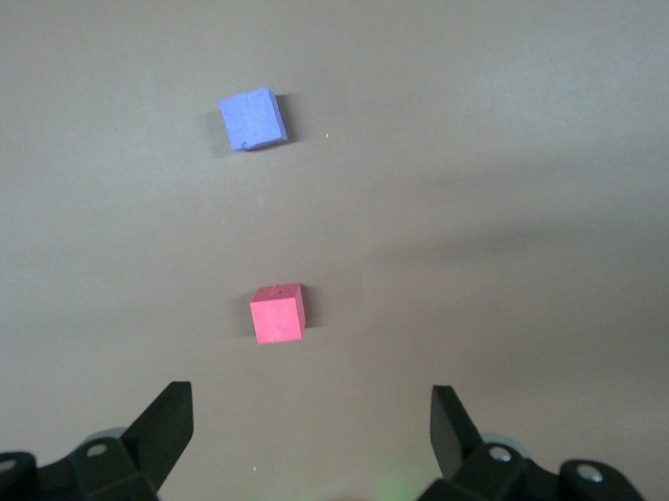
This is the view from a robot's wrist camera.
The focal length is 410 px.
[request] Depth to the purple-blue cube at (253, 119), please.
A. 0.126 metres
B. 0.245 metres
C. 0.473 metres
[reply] C
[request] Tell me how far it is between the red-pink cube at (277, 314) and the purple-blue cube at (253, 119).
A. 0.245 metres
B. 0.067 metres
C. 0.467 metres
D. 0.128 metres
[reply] A
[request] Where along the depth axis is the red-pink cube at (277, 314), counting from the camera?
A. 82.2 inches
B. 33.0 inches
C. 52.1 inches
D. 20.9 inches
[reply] D
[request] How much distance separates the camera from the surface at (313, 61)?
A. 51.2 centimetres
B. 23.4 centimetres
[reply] A
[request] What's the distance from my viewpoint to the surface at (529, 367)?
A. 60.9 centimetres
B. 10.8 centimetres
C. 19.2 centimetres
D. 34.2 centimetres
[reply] A
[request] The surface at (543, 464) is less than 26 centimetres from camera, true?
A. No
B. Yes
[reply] A
